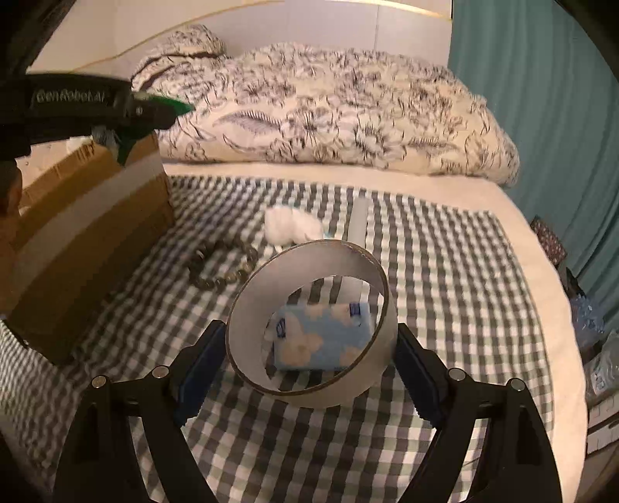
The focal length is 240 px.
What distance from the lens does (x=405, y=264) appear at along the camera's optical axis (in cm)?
25.3

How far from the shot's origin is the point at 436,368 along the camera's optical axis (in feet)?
0.227

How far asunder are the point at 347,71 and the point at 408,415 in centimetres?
71.2

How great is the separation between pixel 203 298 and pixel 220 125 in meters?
0.348

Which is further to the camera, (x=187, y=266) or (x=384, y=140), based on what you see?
(x=384, y=140)

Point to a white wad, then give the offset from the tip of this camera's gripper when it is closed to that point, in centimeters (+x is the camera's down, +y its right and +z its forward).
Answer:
(290,226), offset (-7.2, -2.1, 12.1)

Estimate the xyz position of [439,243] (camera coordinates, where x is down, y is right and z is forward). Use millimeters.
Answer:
(-21, 166, 272)

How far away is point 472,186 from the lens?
0.405 m

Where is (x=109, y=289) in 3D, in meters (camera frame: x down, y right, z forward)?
(0.034, -0.236, 0.209)

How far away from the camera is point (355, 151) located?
0.402 metres

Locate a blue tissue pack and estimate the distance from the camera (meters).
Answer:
(325, 337), 0.170 meters

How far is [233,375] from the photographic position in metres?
0.167

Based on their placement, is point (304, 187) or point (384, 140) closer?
point (304, 187)

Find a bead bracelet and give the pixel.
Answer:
[222, 267]

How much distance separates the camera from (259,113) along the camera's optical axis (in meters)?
0.382

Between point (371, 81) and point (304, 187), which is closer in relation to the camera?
point (304, 187)

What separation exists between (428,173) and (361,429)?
453mm

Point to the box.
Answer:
(77, 240)

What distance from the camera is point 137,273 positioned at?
0.241 metres

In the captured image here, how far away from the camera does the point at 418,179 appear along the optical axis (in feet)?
1.329

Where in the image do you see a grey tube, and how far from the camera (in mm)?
(358, 219), 295 mm

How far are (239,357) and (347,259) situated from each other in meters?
0.073
